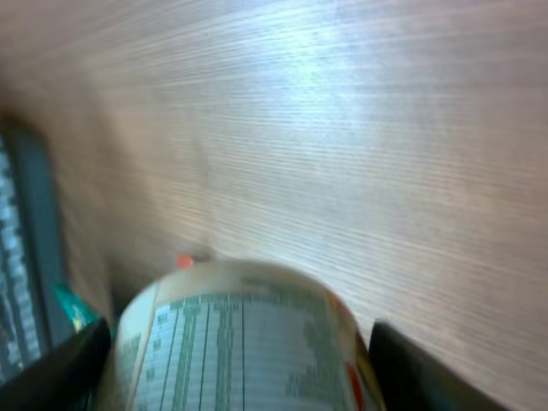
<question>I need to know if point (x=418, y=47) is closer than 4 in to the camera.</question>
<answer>No</answer>
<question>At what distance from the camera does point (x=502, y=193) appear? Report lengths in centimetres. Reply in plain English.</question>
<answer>Relative to the camera, point (x=502, y=193) sits at a depth of 14.1 cm.</answer>
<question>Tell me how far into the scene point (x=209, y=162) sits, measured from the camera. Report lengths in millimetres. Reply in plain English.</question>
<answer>Relative to the camera, point (x=209, y=162) sits at a depth of 232 mm.</answer>
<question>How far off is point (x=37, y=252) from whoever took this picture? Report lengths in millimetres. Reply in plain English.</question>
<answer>From the lens, point (x=37, y=252) is about 405 mm away.</answer>
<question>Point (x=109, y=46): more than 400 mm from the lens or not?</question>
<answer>No</answer>
